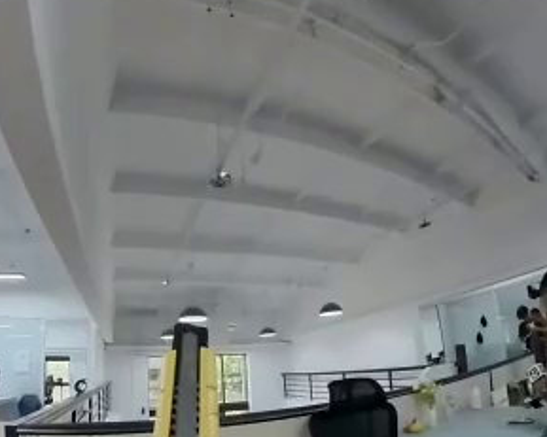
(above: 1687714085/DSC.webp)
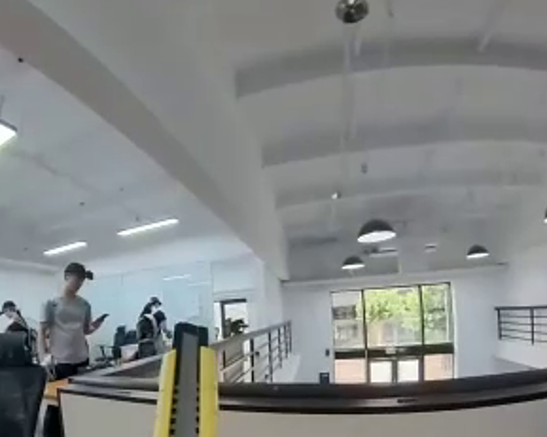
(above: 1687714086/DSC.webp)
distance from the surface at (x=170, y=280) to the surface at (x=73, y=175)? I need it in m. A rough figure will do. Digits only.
2.8
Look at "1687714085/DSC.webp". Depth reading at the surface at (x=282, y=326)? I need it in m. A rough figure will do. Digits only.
7.5
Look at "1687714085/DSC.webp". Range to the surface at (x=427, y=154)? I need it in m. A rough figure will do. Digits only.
4.0
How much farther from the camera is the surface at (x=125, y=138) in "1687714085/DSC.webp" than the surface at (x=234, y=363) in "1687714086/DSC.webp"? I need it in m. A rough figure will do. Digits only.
0.6
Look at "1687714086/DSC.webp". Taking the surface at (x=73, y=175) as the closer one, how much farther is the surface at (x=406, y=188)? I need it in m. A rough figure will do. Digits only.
1.6
